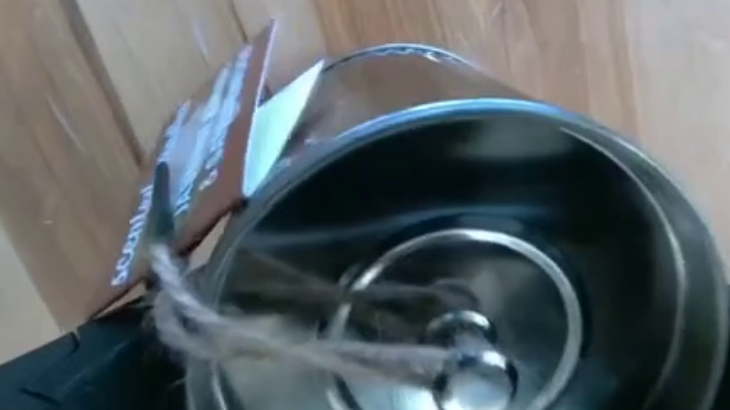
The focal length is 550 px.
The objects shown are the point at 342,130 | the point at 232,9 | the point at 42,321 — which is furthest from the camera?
the point at 42,321

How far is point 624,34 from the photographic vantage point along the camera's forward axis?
0.147 metres

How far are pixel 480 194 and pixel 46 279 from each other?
0.142 meters

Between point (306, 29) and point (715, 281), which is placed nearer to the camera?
point (715, 281)

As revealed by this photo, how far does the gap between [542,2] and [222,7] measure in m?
0.085

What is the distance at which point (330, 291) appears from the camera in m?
0.074

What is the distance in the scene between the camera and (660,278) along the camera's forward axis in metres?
0.074

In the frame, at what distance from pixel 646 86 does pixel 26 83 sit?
169mm

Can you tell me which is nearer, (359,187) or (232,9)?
(359,187)

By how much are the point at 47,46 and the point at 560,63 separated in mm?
136

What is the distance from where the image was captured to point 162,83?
145 mm

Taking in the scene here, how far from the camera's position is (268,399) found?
0.077m

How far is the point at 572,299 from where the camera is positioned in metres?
0.075

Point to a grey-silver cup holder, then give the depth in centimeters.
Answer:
(460, 323), 7.3 centimeters

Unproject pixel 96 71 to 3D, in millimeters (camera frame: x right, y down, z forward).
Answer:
(-69, -35, 143)

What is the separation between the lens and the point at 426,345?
7.3cm

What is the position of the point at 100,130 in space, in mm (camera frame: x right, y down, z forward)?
(-70, -20, 148)

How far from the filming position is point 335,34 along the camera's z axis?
0.471 ft

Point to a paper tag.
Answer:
[201,152]
